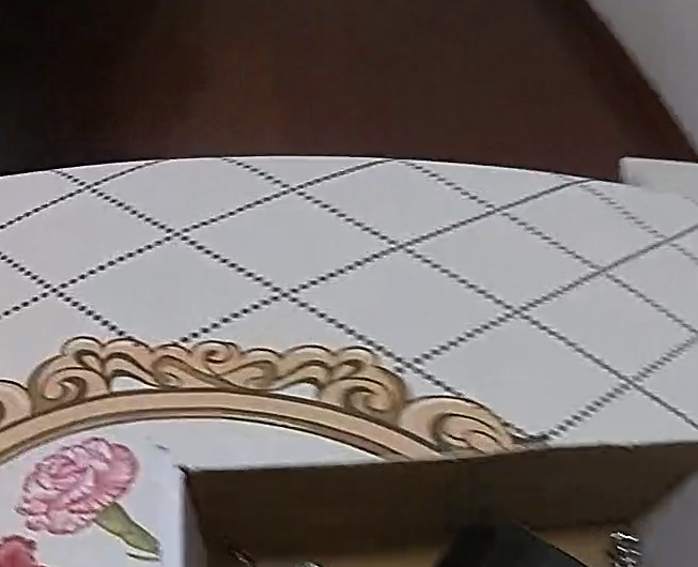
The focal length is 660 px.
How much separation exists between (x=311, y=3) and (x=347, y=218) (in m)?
1.236

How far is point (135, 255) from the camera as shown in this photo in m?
0.297

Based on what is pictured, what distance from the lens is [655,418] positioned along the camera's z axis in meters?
0.273

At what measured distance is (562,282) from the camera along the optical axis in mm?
317

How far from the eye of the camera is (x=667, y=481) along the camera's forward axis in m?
0.205

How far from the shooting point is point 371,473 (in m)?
0.174

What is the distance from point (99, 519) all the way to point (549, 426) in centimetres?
18.6

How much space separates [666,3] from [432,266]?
1.185 meters

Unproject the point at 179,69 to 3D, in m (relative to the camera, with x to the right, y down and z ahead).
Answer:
(-0.318, -0.420, 1.179)

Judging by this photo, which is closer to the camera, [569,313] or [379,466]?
[379,466]

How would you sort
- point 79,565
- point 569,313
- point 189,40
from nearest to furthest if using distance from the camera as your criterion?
point 79,565, point 569,313, point 189,40

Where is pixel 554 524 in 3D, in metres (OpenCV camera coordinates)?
(0.077, 0.087, 0.222)

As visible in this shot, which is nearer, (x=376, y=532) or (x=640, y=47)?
(x=376, y=532)

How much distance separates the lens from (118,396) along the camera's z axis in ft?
0.821

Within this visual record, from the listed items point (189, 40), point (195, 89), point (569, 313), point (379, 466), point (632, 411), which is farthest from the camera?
point (189, 40)

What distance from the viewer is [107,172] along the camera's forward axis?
332 mm

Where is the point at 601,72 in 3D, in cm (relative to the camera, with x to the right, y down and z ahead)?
(56.3, -51.7, 139.5)

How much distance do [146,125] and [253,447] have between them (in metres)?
0.941

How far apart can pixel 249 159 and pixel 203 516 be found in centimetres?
21.3

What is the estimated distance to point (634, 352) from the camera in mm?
296

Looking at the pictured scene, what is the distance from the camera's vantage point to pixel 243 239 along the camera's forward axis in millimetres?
310

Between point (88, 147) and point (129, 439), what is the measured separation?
903 millimetres

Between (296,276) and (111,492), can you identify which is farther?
(296,276)
